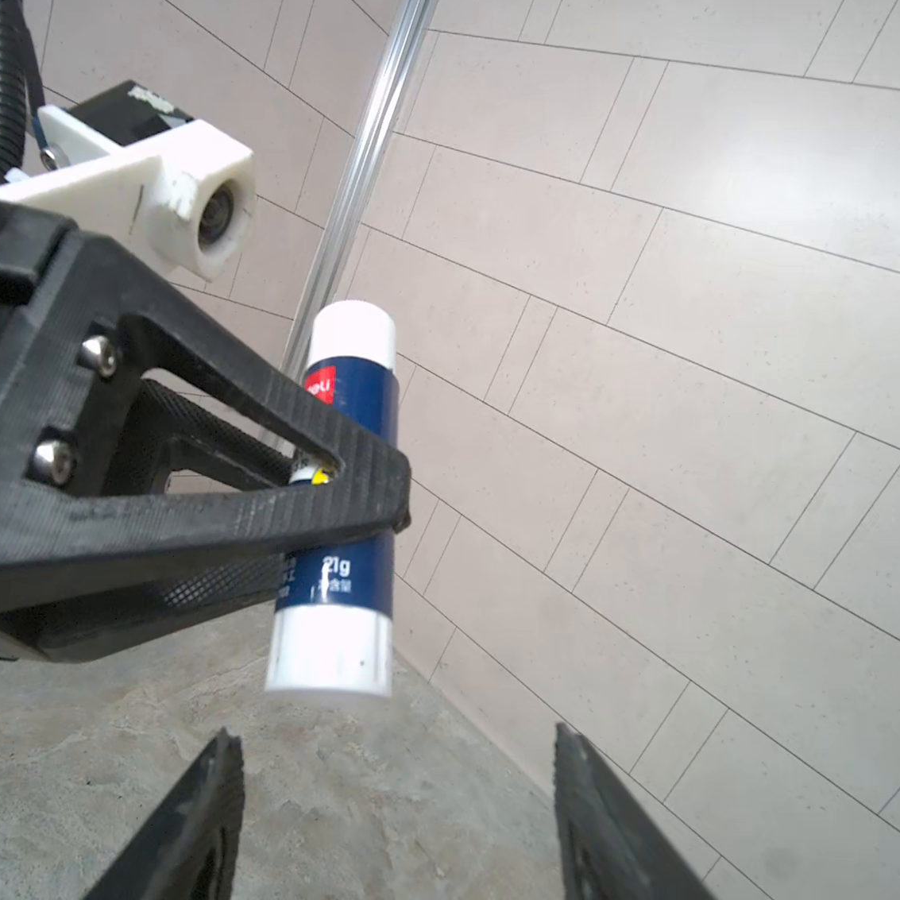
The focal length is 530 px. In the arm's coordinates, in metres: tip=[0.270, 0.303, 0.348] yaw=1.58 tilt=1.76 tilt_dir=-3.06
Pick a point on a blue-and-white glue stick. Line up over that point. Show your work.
Blue-and-white glue stick: at (356, 573)
Going straight down, the gripper lands: below the image
Error right in the image ≈ -0.015 m
Error up in the image ≈ 0.020 m
Image right, in the arm's axes = (cos(yaw), sin(yaw)) = (cos(1.58), sin(1.58)) = (-0.009, 1.000)
Image up, in the arm's axes = (-sin(yaw), cos(yaw)) = (-1.000, -0.009)
Move = error right × image right + error up × image up = -0.015 × (-0.009, 1.000) + 0.020 × (-1.000, -0.009) = (-0.020, -0.015) m
Goal = tip + move = (0.270, 0.303) + (-0.020, -0.015) = (0.250, 0.288) m
Distance to move = √((-0.020)² + (-0.015)²) = 0.025 m
Already lined up (within 0.02 m)? 0.025 ≥ 0.02, so no
